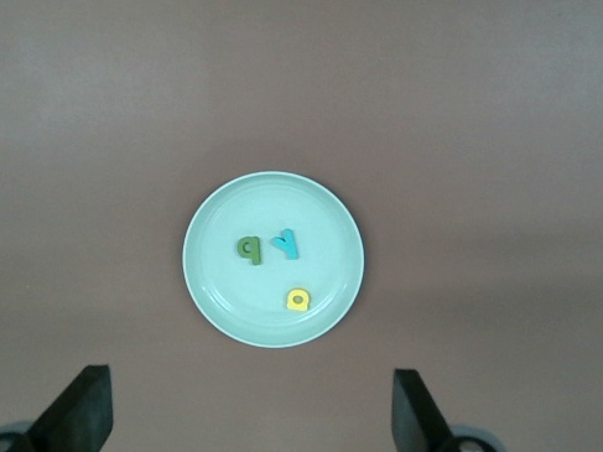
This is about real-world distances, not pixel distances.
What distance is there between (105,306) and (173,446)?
0.195 metres

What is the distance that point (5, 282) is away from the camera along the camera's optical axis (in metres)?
0.561

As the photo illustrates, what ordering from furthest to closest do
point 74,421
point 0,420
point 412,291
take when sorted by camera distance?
point 0,420 → point 412,291 → point 74,421

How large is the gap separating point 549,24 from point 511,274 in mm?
275

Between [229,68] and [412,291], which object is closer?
[229,68]

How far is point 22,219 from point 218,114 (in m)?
0.262

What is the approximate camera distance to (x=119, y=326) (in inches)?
22.44

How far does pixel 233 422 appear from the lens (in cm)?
59.2

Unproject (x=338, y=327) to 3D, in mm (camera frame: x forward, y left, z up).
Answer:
(567, -43, -118)

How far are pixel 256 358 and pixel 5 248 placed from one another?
32.4 centimetres

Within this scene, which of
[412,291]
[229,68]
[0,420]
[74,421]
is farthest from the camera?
[0,420]

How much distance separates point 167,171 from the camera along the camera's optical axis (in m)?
0.535

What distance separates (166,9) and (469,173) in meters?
0.377

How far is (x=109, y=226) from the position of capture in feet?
1.796

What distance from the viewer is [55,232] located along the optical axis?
21.62 inches

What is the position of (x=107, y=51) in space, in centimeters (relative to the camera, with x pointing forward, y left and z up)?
(51.1, 21.4, 19.2)

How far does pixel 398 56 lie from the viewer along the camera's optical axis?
0.510 metres

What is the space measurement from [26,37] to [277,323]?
0.427m

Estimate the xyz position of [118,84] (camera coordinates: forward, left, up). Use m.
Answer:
(0.518, 0.203, 0.157)

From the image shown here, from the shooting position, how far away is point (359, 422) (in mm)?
589

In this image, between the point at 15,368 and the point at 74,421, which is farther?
the point at 15,368

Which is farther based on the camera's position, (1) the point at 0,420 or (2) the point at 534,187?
(1) the point at 0,420

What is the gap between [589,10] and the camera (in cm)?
50.0
